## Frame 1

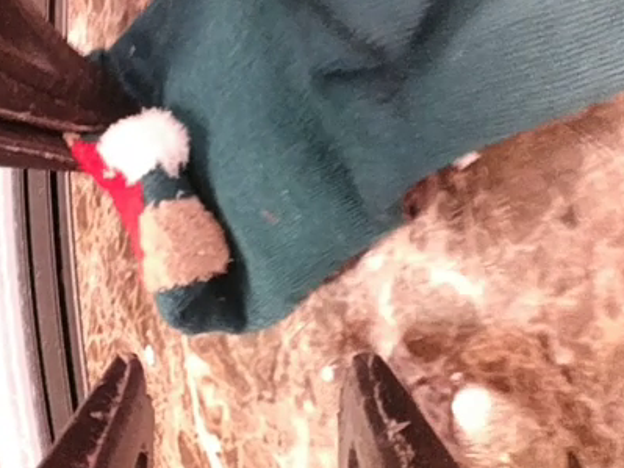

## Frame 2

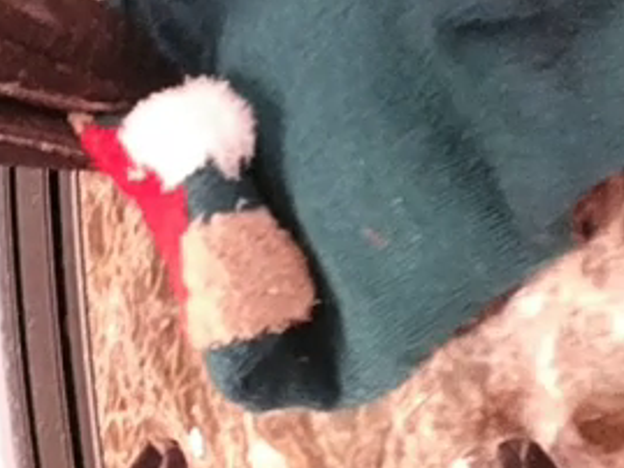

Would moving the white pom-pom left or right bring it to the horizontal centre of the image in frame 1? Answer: right
